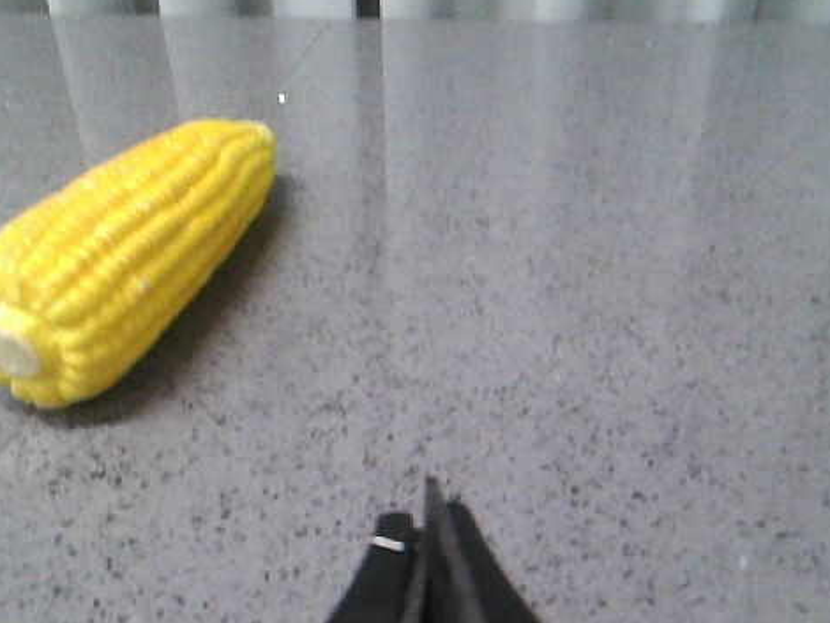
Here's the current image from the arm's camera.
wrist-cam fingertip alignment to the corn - Left 4 in, then up 0 in
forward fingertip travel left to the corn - 4 in
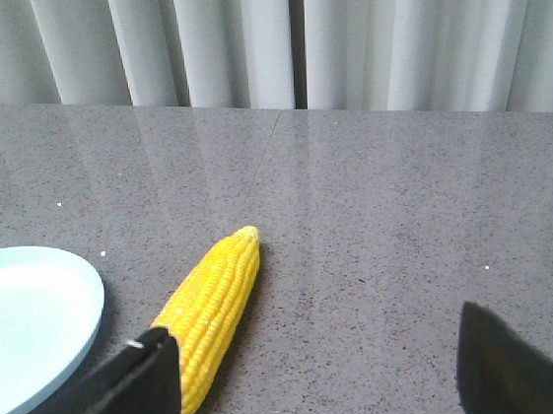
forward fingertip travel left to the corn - 7 in
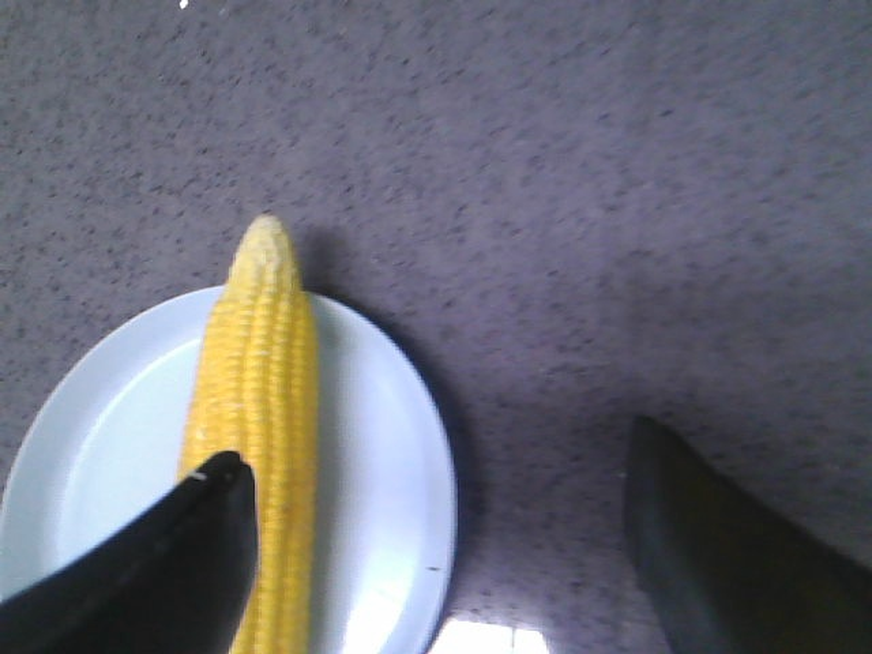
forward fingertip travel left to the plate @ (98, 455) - 6 in
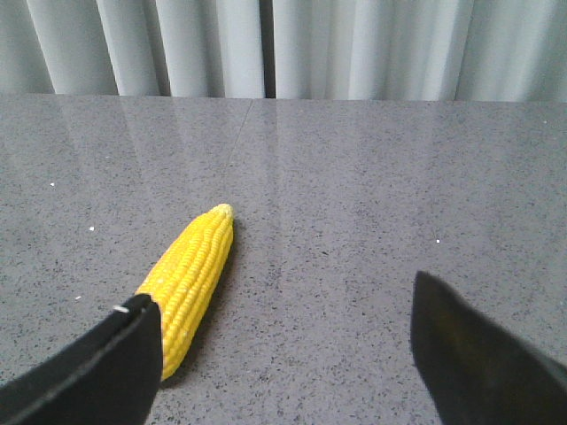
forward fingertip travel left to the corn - 7 in
